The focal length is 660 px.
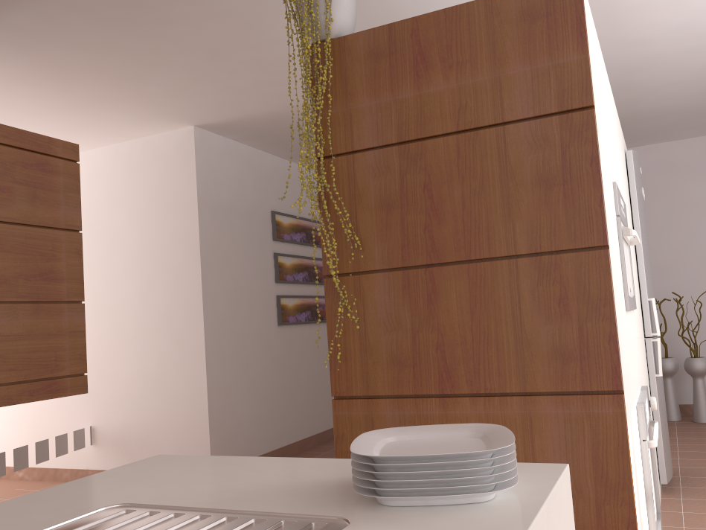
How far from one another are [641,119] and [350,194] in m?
3.97

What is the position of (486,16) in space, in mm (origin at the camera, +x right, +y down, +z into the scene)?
(408, -757, 2005)

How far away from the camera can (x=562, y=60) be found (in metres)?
1.90

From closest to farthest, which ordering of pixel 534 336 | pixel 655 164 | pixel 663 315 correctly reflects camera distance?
pixel 534 336 → pixel 663 315 → pixel 655 164

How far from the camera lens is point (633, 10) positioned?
3.29m

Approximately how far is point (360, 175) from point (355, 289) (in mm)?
376

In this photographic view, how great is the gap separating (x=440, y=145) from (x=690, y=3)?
2.07 metres

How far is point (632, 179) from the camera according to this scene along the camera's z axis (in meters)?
3.66

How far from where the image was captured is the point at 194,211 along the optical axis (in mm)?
4617

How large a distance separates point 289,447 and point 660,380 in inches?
115

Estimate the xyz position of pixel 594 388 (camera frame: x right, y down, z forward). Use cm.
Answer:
(67, 34, 182)

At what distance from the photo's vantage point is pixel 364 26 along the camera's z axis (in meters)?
3.28

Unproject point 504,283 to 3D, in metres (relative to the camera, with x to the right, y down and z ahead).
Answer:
(0.45, 0.05, 1.94)

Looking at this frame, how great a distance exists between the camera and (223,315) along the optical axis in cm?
474

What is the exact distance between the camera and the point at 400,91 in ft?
6.94

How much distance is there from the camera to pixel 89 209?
5.05 metres

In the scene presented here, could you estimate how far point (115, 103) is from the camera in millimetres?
4124

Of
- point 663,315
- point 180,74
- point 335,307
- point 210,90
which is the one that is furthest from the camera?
point 663,315

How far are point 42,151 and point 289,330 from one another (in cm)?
286

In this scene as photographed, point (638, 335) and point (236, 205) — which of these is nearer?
point (638, 335)

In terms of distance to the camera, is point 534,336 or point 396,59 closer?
point 534,336

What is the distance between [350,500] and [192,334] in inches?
151

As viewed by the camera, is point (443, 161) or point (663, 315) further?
point (663, 315)
